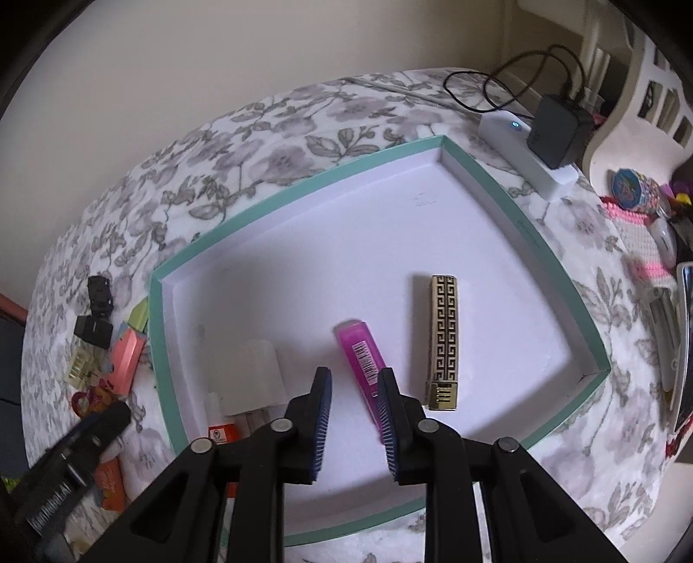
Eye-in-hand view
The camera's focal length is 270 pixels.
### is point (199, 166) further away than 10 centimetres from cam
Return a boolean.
True

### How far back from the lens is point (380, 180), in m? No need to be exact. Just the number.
0.21

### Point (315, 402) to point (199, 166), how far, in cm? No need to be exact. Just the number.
34

